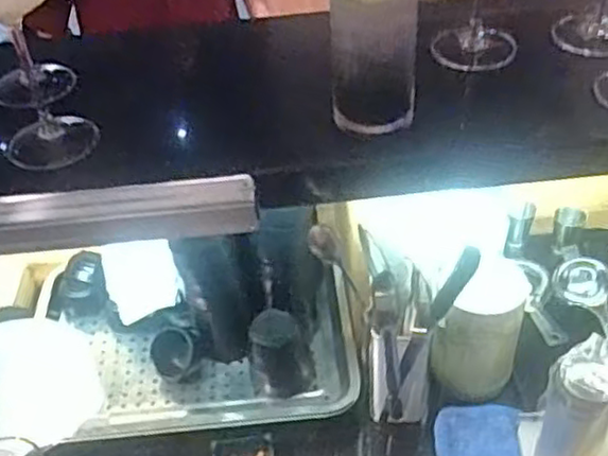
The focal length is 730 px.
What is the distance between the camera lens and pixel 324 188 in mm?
672

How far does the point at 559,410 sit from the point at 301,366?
0.921ft

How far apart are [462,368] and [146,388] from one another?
36.1 cm

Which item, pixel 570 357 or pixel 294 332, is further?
pixel 294 332

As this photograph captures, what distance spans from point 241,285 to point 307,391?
142 millimetres

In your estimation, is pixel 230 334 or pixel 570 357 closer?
pixel 570 357

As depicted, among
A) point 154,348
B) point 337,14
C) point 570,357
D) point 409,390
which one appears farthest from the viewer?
point 154,348

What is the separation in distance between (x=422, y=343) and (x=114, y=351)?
0.389 metres

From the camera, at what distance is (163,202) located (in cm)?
62.2

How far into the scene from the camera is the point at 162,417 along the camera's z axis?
0.804 metres

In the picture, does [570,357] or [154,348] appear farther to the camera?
[154,348]

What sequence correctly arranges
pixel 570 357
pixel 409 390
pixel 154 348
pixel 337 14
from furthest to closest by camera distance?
pixel 154 348, pixel 409 390, pixel 570 357, pixel 337 14

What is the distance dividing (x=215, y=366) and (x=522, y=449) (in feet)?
1.172

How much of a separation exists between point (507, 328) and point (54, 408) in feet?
1.668

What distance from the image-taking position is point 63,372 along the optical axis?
0.851m

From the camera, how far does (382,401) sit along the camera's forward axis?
2.564 ft

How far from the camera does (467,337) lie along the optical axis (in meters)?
0.748

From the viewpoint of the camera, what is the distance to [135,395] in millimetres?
832

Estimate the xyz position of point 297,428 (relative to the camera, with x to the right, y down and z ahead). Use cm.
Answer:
(-0.7, 22.8, 80.9)

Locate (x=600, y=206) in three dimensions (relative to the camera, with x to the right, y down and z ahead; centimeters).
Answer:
(40.6, -2.9, 100.7)

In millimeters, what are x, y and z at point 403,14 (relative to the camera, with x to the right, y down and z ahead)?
(77, -165, 582)

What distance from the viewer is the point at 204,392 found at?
0.831m

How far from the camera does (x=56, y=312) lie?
3.058 feet
